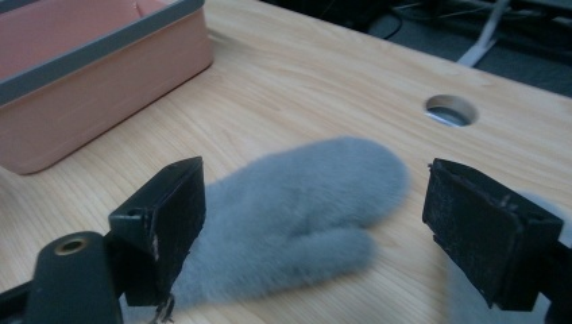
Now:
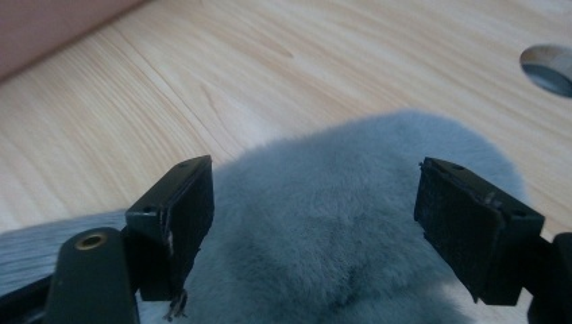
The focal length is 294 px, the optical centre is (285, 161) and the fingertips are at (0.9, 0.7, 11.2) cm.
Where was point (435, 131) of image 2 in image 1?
[356, 146]
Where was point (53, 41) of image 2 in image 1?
[132, 108]
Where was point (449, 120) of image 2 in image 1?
[370, 140]
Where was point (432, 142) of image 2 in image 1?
[354, 152]
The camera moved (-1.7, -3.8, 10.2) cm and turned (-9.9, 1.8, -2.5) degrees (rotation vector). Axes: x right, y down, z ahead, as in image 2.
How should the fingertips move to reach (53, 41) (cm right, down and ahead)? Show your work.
Match in image 1: (132, 108)
Lens distortion: small
Without the rotation = (132, 108) rotated by (9.9, -1.8, 2.5) degrees = (116, 44)
Parallax in x = 116 - 53 = 63 px
Pixels from centre = 116 - 285 = -169 px
Depth = (focal length * move right - pixels from centre * move ahead) / parallax = (294 * (-1.7) - (-169) * 10.2) / 63 = (-499.8 - (-1723.8)) / 63 = 1224 / 63 = 19.4 cm
Right of the camera: about -15.5 cm
Down from the camera: about -8.0 cm
Offset = (right, down, depth) - fingertips = (-15.5, -8.0, 19.4) - (0.9, 0.7, 11.2) = (-16.4, -8.7, 8.2) cm
Between the fingers? no
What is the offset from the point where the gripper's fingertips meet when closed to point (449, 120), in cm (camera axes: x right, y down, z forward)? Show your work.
Match in image 1: (370, 140)
Lens distortion: small
Without the rotation = (370, 140) rotated by (9.9, -1.8, 2.5) degrees = (364, 92)
Parallax in x = 364 - 449 = -85 px
Pixels from centre = 364 - 285 = 79 px
Depth = (focal length * move right - pixels from centre * move ahead) / parallax = (294 * (-1.7) - 79 * 10.2) / (-85) = (-499.8 - 805.8) / (-85) = -1305.6 / (-85) = 15.4 cm
Right of the camera = (x - centre x) * depth / focal length = (449 - 285) * 15.4 / 294 = 8.6 cm
Down from the camera = (y - centre y) * depth / focal length = (120 - 161) * 15.4 / 294 = -2.1 cm
Offset = (right, down, depth) - fingertips = (8.6, -2.1, 15.4) - (0.9, 0.7, 11.2) = (7.7, -2.8, 4.2) cm
Between the fingers? no
